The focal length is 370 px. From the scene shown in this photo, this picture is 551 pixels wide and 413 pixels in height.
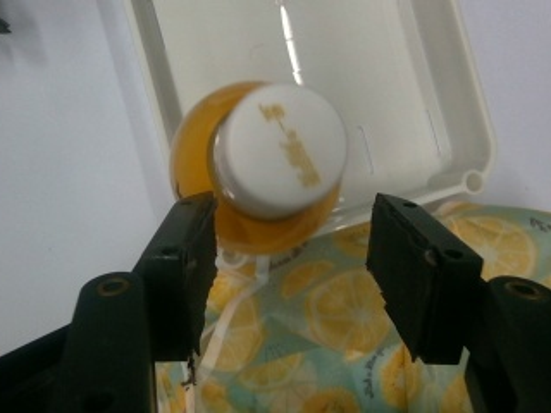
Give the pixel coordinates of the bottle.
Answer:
[271, 169]

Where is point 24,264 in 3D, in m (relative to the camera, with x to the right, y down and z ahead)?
(-0.155, 0.036, 0.221)

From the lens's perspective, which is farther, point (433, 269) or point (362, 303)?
point (362, 303)

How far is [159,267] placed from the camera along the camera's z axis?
72 mm

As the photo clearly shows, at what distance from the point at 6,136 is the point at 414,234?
0.245 metres

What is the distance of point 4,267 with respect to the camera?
219 millimetres

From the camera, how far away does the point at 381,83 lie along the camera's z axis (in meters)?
0.271

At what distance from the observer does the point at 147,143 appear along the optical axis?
239mm

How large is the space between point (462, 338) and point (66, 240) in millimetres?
225

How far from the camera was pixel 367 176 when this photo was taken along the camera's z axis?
266mm

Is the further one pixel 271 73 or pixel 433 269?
pixel 271 73

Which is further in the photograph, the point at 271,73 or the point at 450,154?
the point at 450,154

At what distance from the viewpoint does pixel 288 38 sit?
0.847 feet

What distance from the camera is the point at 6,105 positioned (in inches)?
8.74

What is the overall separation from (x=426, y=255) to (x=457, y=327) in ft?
0.052

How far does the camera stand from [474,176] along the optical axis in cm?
24.7

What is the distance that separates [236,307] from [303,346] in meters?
0.056

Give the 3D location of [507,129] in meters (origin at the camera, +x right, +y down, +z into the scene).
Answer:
(0.177, -0.059, 0.295)
